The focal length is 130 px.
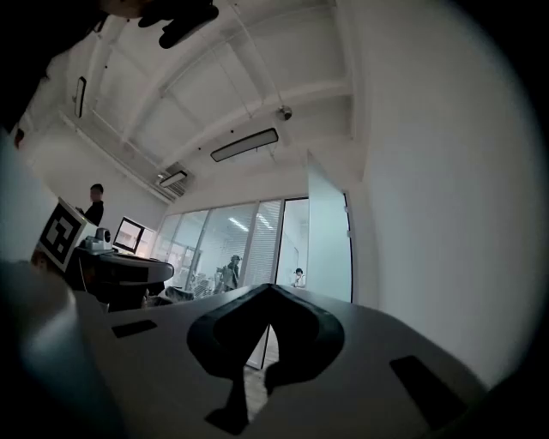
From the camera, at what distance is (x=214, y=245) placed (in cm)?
206.9

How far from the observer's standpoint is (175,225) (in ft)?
9.606

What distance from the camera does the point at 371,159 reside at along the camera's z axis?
43.44 inches

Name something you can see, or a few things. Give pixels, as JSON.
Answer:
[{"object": "white wall", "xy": [429, 171]}, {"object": "glass door", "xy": [330, 231]}]

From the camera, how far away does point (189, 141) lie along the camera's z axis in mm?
2342

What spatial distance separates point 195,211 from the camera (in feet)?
9.128

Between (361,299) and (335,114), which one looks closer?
(361,299)

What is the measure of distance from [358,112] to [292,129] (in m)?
1.185

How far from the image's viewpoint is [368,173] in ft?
4.147

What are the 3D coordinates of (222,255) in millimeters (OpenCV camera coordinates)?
(-799, 559, 1909)

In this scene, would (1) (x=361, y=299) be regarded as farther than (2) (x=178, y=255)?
No

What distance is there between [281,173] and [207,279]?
7.104 ft

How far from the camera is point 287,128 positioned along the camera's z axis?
2.155 m

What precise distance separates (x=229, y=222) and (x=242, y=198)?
490mm

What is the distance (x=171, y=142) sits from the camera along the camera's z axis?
2.368 metres

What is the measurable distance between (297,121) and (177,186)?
3.714 meters

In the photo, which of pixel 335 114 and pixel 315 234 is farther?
pixel 335 114

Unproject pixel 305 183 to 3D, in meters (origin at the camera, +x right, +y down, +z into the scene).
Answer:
(0.485, -0.550, 1.886)
